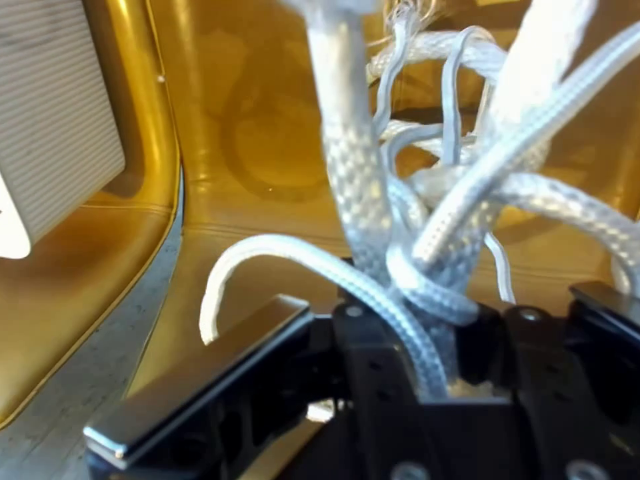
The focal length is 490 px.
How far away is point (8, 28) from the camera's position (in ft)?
1.18

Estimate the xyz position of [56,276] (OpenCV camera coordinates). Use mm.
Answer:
(-248, 34, 448)

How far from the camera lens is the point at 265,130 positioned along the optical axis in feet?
1.54

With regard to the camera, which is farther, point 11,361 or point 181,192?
point 181,192

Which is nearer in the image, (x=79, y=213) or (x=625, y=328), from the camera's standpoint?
(x=625, y=328)

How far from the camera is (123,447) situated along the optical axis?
0.08 meters

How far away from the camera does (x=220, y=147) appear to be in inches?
19.23

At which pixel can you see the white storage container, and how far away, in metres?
(43, 100), 0.399 metres

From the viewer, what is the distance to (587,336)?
0.413 ft

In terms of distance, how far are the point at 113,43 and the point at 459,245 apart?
43.7cm

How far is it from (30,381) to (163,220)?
0.647 feet

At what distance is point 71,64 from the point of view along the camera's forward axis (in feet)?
1.40

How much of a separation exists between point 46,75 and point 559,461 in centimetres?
45.3

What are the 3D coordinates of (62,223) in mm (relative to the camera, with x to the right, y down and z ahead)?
(-280, -19, 518)

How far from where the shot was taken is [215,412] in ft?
0.31

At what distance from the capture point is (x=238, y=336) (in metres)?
0.11

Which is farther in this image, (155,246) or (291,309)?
(155,246)

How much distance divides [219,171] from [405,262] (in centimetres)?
39.6
